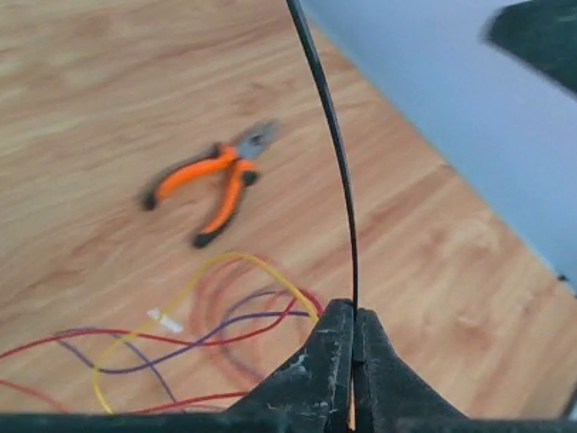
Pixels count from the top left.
3D dist point (220, 308) to point (449, 351): 21.3cm
distance from point (465, 363) to point (297, 168): 24.2cm
point (297, 168) depth from viewpoint: 54.3cm
point (336, 287) camera depth: 48.4cm
depth at point (449, 351): 49.0cm
Distance (point (311, 311), point (336, 287)): 3.7cm
point (100, 249) distance to camera: 42.6cm
